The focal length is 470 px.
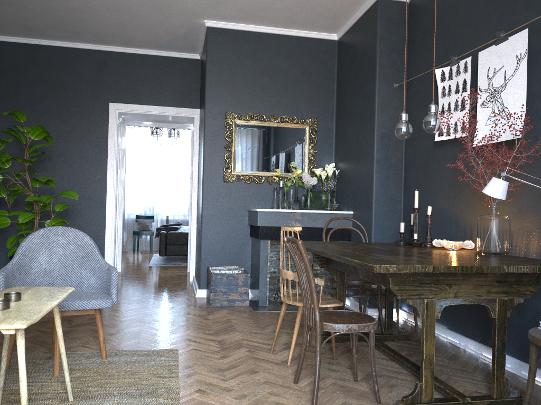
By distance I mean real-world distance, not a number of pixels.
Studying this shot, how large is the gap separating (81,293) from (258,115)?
9.92 feet

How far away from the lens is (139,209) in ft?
34.3

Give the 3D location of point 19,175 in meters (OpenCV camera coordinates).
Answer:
(-2.67, -0.36, 4.99)

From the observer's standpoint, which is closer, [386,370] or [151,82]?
[386,370]

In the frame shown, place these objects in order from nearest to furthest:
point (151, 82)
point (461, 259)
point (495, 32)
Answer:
point (461, 259), point (495, 32), point (151, 82)

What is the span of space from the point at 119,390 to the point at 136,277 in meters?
4.10

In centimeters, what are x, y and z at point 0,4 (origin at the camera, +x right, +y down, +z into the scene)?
(-278, -212, 481)

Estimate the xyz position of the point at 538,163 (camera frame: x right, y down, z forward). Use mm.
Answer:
(1577, -273, 2761)

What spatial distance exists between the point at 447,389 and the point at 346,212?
256 cm

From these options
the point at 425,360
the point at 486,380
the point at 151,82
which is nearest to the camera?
the point at 425,360

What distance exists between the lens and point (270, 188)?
5.24 meters

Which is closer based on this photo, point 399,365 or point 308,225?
point 399,365

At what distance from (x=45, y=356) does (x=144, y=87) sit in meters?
4.04

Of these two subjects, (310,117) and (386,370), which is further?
(310,117)

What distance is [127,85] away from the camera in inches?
237

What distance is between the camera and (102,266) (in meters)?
2.93

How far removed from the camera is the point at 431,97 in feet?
12.9

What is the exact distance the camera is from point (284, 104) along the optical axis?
528 cm

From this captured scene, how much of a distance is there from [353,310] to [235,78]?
278 cm

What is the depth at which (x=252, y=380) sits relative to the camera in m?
2.60

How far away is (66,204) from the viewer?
16.5 ft

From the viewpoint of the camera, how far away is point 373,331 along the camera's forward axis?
92.6 inches

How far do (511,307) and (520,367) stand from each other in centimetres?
74
